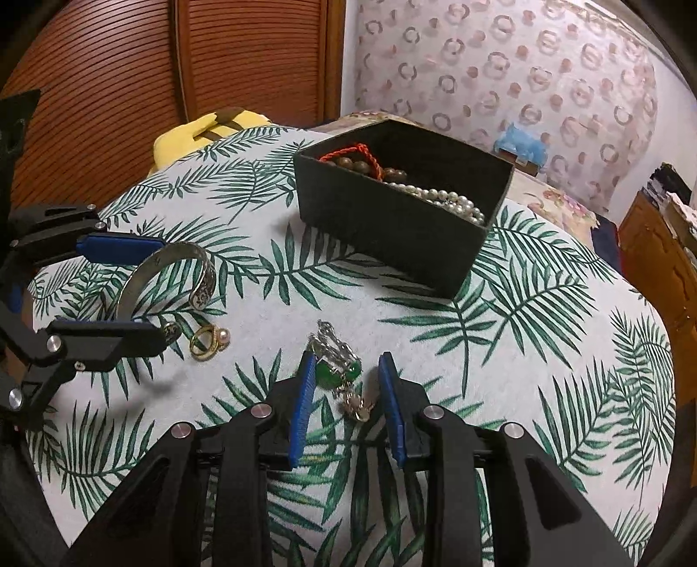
Operator: Is distance camera to the box @ 384,218 smaller than 4 inches?
(A) No (B) Yes
Robot: (A)
Operator: depth of the spot at 340,66
(A) 61.4 inches (B) 33.7 inches
Robot: (A)
Operator: Is the spot at 419,341 or the spot at 338,76 the nearer one?
(A) the spot at 419,341 (B) the spot at 338,76
Robot: (A)
Operator: Is the spot at 446,223 more distant from the camera than 2 inches?
(A) Yes (B) No
Robot: (A)
